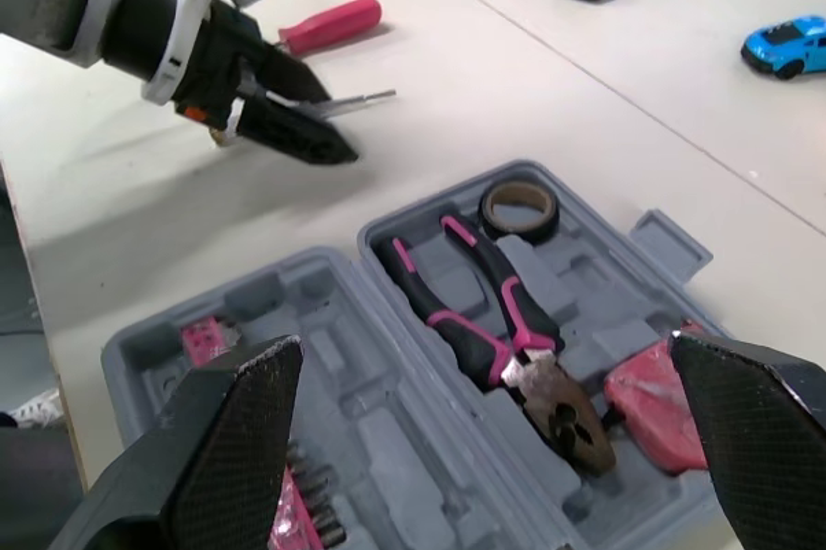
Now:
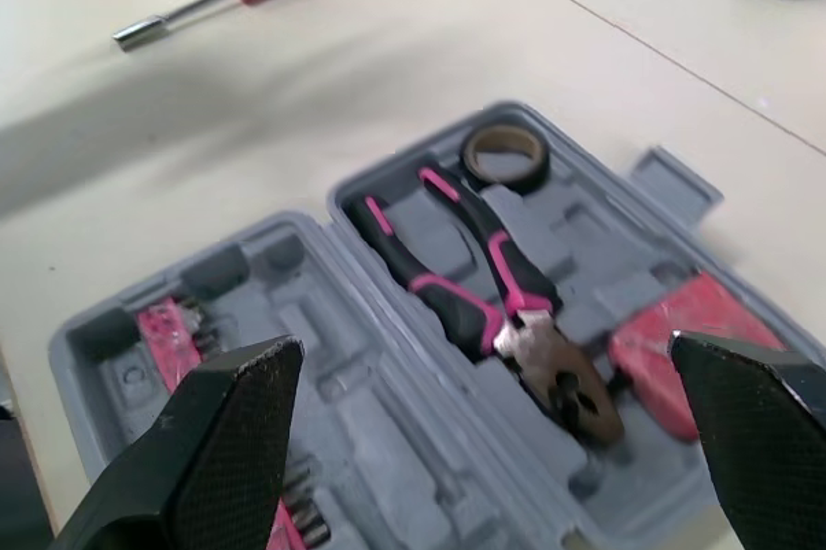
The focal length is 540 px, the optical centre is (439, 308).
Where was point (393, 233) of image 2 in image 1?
[415, 272]
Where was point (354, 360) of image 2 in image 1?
[374, 382]
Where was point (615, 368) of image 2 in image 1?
[609, 404]
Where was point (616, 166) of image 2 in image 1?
[618, 224]
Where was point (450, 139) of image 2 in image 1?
[471, 191]
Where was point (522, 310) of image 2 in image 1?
[528, 347]
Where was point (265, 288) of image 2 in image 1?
[297, 314]
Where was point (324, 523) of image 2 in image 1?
[340, 526]
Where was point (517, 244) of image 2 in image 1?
[527, 288]
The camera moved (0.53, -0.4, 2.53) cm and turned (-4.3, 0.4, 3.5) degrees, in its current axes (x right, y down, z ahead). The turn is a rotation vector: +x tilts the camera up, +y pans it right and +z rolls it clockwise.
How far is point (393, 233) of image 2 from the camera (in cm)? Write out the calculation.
Match in image 1: (415, 272)
Lens distortion: small
With the camera's turn undone = (415, 272) rotated by (4.3, -0.4, -3.5) degrees = (408, 233)
Disparity in x = 408 − 393 = 15 px
Pixels from centre = 408 − 439 = -31 px
Depth = (focal length × move right − pixels from centre × move ahead) / disparity = (540 × 0.53 − (-31) × 2.53) / 15 = (286.2 − (-78.43)) / 15 = 364.63 / 15 = 24.3 cm
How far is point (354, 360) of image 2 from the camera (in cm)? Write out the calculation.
Match in image 1: (374, 382)
Lens distortion: small
With the camera's turn undone = (374, 382) rotated by (4.3, -0.4, -3.5) degrees = (374, 345)
Disparity in x = 374 − 354 = 20 px
Pixels from centre = 374 − 439 = -65 px
Depth = (focal length × move right − pixels from centre × move ahead) / disparity = (540 × 0.53 − (-65) × 2.53) / 20 = (286.2 − (-164.45)) / 20 = 450.65 / 20 = 22.5 cm
